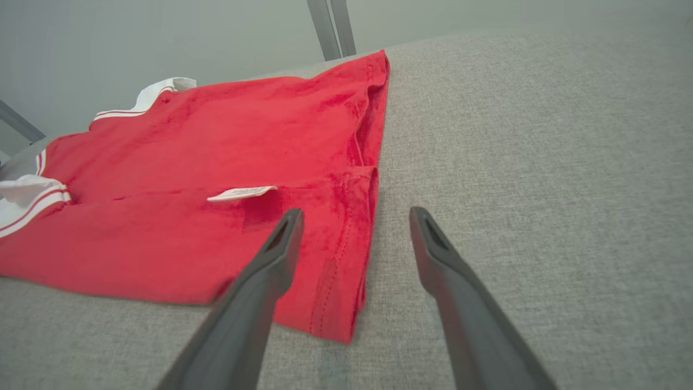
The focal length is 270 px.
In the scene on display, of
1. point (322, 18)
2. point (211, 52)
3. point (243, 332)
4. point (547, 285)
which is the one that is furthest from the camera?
point (211, 52)

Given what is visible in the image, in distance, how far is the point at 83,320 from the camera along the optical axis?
15.8 centimetres

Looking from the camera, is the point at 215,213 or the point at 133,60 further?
the point at 133,60

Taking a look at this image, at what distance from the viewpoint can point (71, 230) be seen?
0.644 feet

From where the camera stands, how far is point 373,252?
0.14 m

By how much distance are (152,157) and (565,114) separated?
335 mm

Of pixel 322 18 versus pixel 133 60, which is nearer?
pixel 322 18

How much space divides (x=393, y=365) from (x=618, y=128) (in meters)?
0.19

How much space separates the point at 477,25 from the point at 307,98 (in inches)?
19.56

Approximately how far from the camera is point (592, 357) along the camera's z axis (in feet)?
0.32

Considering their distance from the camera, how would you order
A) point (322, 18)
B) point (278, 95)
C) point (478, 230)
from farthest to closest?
point (322, 18), point (278, 95), point (478, 230)

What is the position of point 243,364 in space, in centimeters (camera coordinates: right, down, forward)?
(-2.3, 3.8, 5.9)

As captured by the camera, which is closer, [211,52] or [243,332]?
[243,332]

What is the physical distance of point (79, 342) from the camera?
0.15 metres

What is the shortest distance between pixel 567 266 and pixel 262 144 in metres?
0.21

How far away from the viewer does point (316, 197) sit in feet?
0.52

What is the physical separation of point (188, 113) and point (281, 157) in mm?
152

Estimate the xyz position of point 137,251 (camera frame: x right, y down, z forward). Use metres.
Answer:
(-0.135, 0.037, 0.168)

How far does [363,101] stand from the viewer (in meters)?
0.22

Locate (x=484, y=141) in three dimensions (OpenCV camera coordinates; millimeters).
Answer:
(90, -34, 173)

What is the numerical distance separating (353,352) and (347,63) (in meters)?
0.24

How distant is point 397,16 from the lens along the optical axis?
0.54 meters

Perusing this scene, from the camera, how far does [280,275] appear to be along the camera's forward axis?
0.08m
